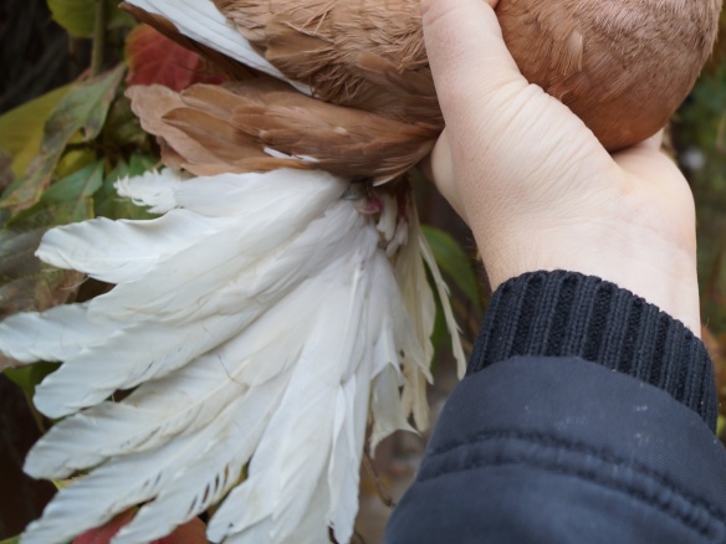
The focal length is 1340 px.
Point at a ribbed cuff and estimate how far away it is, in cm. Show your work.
Pixel: (596, 333)
Opposite edges: (491, 303), (712, 370)
Size in the image = sqrt((712 - 491)^2 + (370 - 303)^2) = 231 px
Real size: about 6.6 cm
Depth = focal length * real size / size in the image = 1340 * 6.6 / 231 = 38.3 cm
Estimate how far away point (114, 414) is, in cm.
41.0
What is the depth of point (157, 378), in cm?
42.2
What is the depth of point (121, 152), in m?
0.47
